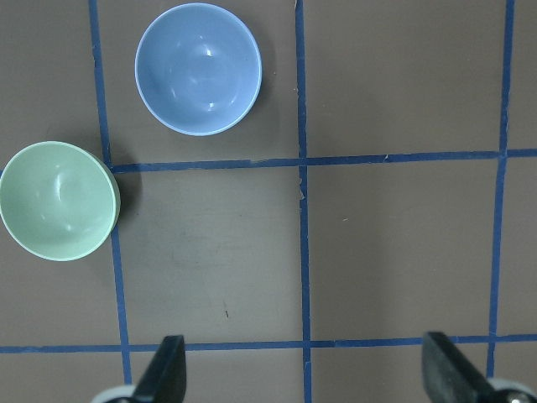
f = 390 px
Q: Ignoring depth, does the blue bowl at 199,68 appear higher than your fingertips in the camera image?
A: Yes.
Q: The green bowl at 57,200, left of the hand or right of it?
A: Left.
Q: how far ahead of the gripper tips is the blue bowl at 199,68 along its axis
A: Around 314 mm.
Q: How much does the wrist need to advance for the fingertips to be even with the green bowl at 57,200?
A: Around 320 mm.
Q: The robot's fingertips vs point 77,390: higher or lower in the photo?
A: Higher.
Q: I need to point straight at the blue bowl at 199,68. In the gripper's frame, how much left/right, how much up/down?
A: Left 98 mm; up 180 mm.
